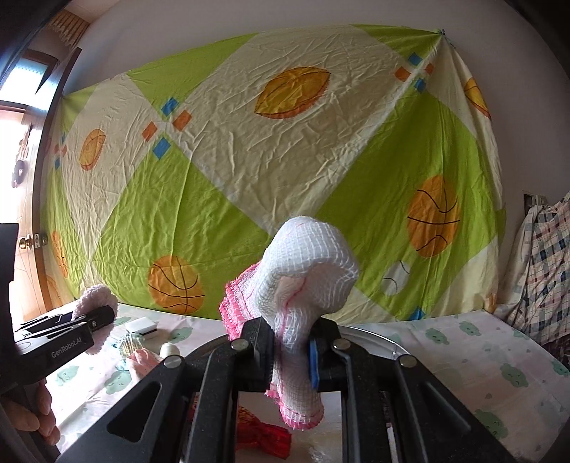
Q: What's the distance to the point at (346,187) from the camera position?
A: Depth: 36.3cm.
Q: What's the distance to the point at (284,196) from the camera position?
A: Depth: 37.1cm.
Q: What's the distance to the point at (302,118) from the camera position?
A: Depth: 34.5cm.
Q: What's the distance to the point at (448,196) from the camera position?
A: Depth: 34.8cm.
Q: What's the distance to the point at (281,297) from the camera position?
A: Depth: 8.7cm.
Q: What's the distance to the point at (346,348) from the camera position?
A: Depth: 7.6cm.
